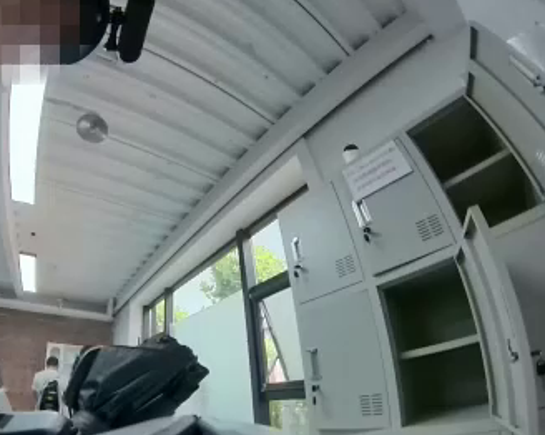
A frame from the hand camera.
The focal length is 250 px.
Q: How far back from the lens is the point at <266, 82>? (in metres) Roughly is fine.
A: 1.8
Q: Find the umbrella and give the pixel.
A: <130, 377>
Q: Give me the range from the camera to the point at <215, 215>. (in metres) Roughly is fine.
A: 2.5
